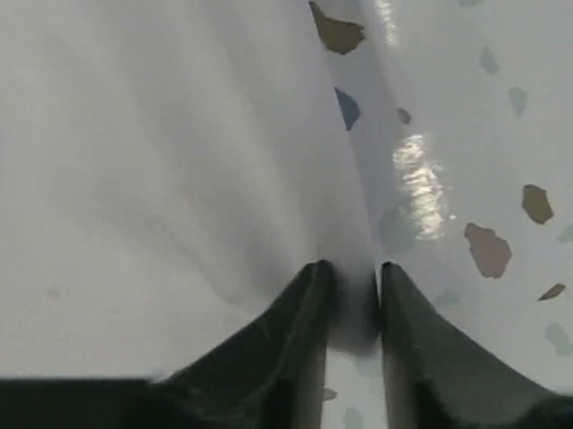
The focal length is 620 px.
How far does pixel (x=559, y=237) lie from the point of view of this shot? Roughly is fine.

approximately 19 cm

Guess how far pixel (x=357, y=87) is from the lens. Roughly is fine.

approximately 17 cm

Work out whether pixel (x=150, y=376) or pixel (x=139, y=84) is the more distant one.

pixel (x=150, y=376)

What distance is pixel (x=125, y=37) from the camera at? Roughly is fine.

approximately 17 cm

Depth of pixel (x=496, y=175) from the viewer? Roughly is fine.

approximately 18 cm

Checking: how far is pixel (x=365, y=40) from my camera right now? Roughly is fine.

approximately 17 cm

Any idea how far pixel (x=139, y=84) is from pixel (x=496, y=175)? Roughly is fine.

approximately 10 cm

